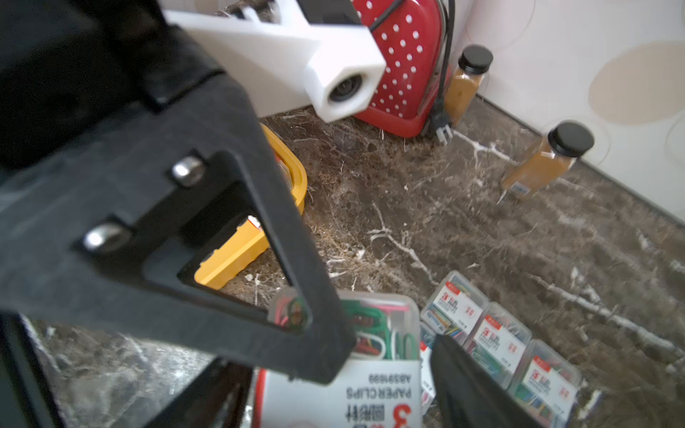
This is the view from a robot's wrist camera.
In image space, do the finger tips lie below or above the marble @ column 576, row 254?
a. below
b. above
a.
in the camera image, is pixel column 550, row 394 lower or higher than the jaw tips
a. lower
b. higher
a.
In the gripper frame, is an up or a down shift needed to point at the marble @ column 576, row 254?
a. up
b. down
b.
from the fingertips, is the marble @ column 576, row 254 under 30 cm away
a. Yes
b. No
b.
